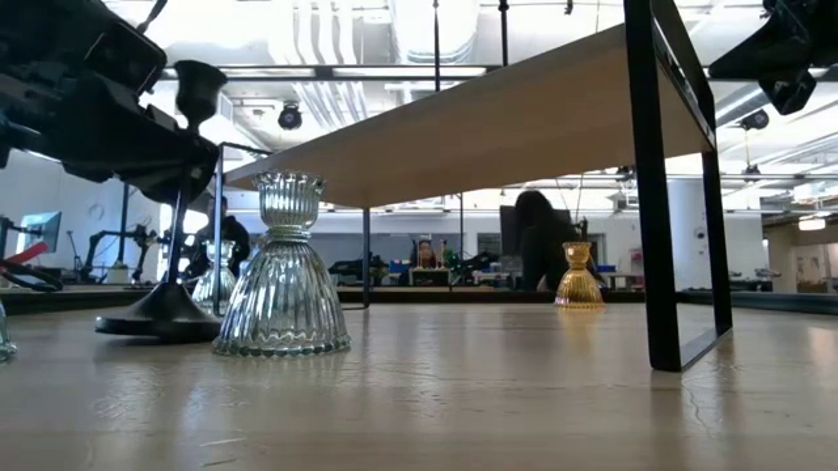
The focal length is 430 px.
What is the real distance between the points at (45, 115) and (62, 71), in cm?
4.1
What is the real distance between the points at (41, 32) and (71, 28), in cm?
4.3
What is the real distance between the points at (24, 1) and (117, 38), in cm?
7.7
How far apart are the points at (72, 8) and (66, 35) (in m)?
0.05
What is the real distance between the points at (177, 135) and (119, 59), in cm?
5.9
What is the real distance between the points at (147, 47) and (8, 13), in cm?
9.0
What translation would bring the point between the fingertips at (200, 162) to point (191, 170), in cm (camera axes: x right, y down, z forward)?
-0.7, 0.5, 0.3
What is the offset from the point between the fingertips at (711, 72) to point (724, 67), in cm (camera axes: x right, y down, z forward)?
0.5, -0.1, -1.2
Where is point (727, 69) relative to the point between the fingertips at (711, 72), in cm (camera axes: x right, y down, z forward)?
0.6, 0.3, -1.4
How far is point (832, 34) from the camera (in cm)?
40.6
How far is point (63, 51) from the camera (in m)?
0.28
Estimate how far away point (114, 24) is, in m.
0.28
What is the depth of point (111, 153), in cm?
26.5
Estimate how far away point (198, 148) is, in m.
0.38
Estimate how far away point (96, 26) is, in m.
0.28
